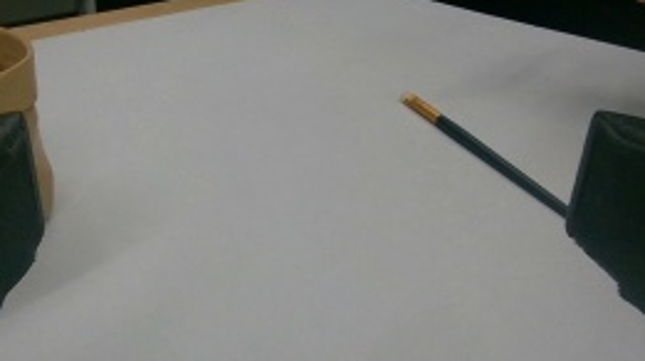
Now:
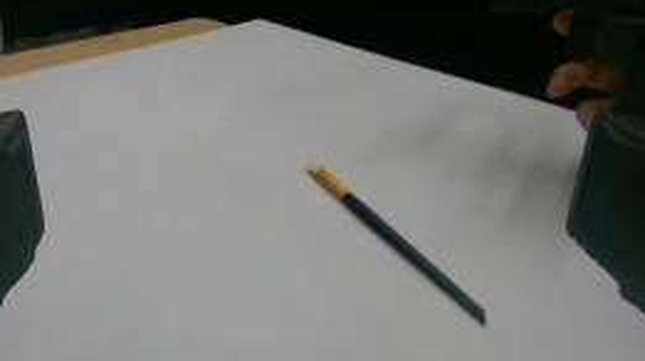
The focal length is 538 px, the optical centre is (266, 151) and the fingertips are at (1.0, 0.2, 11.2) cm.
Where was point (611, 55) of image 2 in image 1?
out of view
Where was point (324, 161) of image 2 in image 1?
[419, 91]
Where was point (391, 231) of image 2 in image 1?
[485, 147]
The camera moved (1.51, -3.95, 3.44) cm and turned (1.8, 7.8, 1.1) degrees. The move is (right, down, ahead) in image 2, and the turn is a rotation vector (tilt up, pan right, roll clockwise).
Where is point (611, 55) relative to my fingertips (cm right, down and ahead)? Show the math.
Match in image 1: out of view, so can't triangulate
Depth by eye ≈ 26.9 cm
Right of the camera = (x - centre x) * depth / focal length = (611 - 266) * 26.9 / 538 = 17.2 cm
Down from the camera = (y - centre y) * depth / focal length = (55 - 151) * 26.9 / 538 = -4.8 cm
From the fingertips = (right, down, depth) - fingertips = (17.2, -4.8, 26.9) - (1.0, 0.2, 11.2) = (16.2, -5.0, 15.7) cm
Would closing now pinch that exact spot? no
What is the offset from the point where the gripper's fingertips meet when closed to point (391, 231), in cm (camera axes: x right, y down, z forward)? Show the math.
Match in image 1: (485, 147)
Lens distortion: small
Without the rotation = (485, 147) rotated by (-1.8, -7.8, -1.1) degrees = (404, 160)
Disparity in y = 160 - 231 = -71 px
Pixels from centre = 160 - 151 = 9 px
Depth = (focal length * move down - pixels from centre * move ahead) / disparity = (538 * (-3.95) - 9 * 3.44) / (-71) = (-2125.1 - 30.96) / (-71) = -2156.06 / (-71) = 30.4 cm
Right of the camera = (x - centre x) * depth / focal length = (391 - 266) * 30.4 / 538 = 7.1 cm
Down from the camera = (y - centre y) * depth / focal length = (231 - 151) * 30.4 / 538 = 4.5 cm
From the fingertips = (right, down, depth) - fingertips = (7.1, 4.5, 30.4) - (1.0, 0.2, 11.2) = (6.1, 4.3, 19.2) cm
Would closing now pinch that exact spot? no
